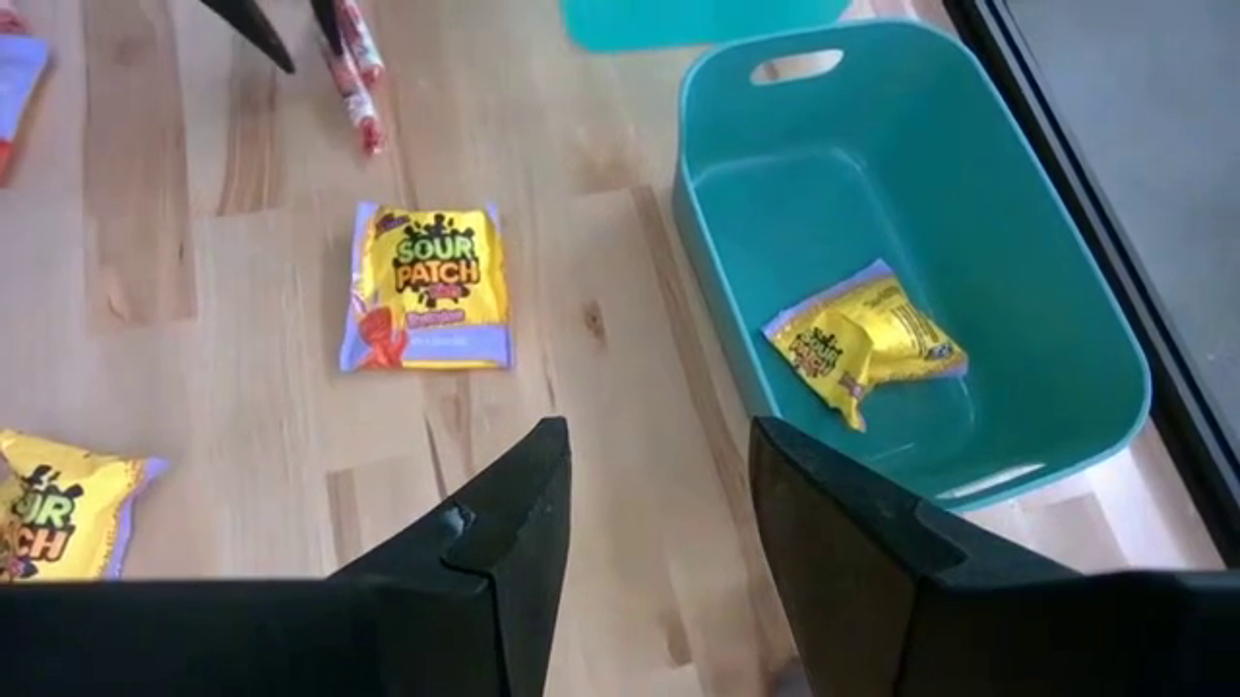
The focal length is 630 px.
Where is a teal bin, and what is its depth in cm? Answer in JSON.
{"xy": [855, 165], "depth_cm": 34.4}
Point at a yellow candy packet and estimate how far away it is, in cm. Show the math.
Pixel: (911, 351)
Opposite edges: (816, 391), (913, 307)
Apparent span = sqrt((913 - 816)^2 + (391 - 307)^2) = 128 px
Physical span: about 5.8 cm
Distance from the camera = focal length * physical span / apparent span = 630 * 5.8 / 128 = 28.5 cm
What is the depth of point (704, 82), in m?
0.266
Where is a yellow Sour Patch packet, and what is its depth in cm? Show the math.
Pixel: (429, 303)
Opposite edges: (425, 212), (425, 368)
Apparent span = 368 - 212 = 156 px
Physical span: about 7.0 cm
Distance from the camera = focal length * physical span / apparent span = 630 * 7.0 / 156 = 28.3 cm
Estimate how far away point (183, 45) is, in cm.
31.3
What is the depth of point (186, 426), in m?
0.258
